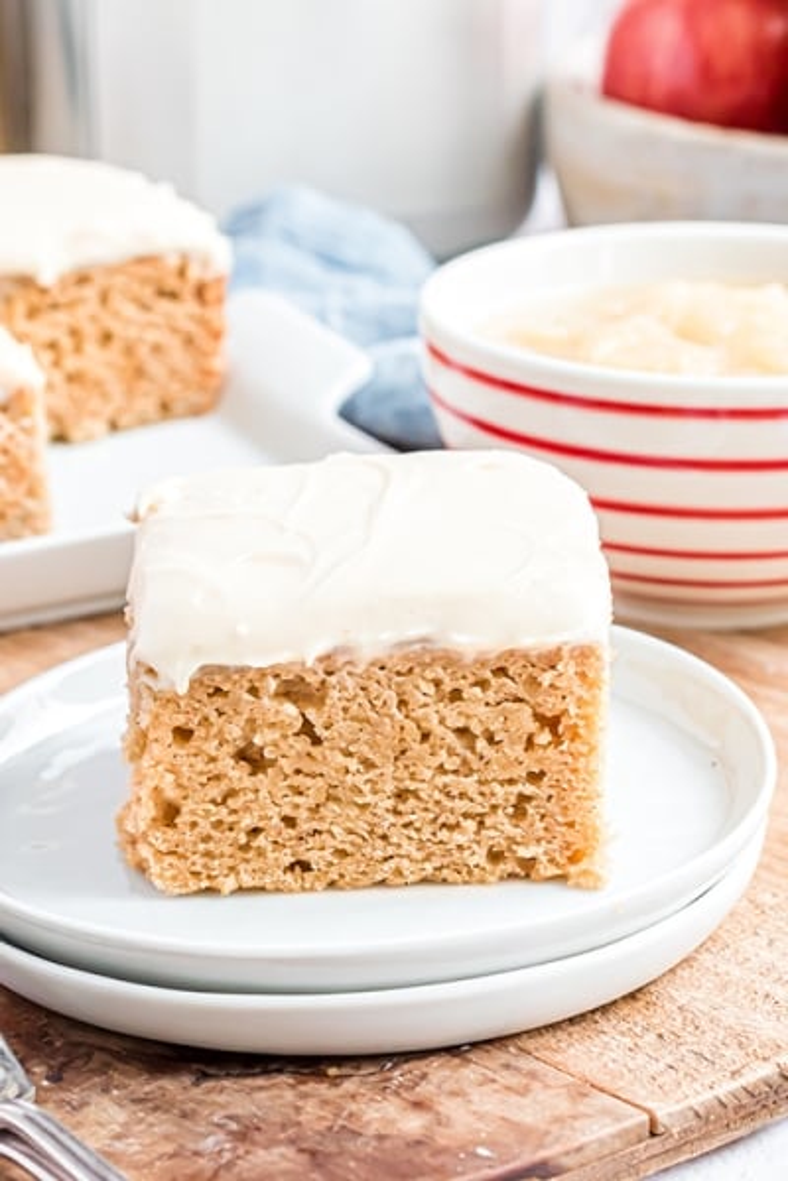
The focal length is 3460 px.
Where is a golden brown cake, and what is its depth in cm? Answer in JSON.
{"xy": [367, 674], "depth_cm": 50.2}
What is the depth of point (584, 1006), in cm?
49.2
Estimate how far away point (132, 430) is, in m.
0.737
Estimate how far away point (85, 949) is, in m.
0.487
